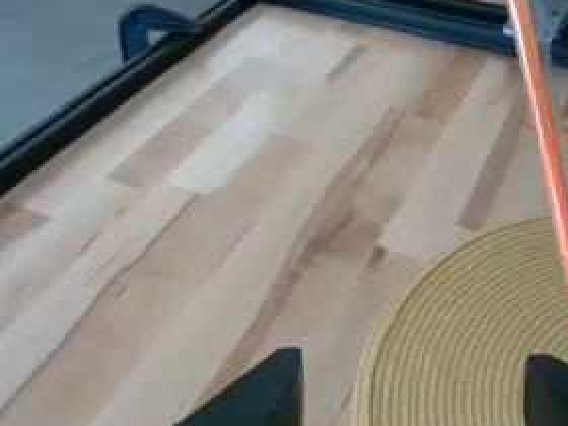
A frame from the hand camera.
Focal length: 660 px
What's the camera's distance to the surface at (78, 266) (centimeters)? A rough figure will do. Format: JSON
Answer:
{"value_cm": 45}
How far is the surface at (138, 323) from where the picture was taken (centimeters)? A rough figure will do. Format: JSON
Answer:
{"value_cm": 41}
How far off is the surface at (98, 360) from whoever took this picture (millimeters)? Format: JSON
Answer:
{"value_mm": 391}
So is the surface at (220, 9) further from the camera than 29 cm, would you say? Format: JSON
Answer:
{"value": true}
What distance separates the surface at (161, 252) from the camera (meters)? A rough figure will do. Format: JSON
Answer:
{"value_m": 0.46}
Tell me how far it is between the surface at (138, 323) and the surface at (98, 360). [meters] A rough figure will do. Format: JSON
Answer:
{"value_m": 0.03}
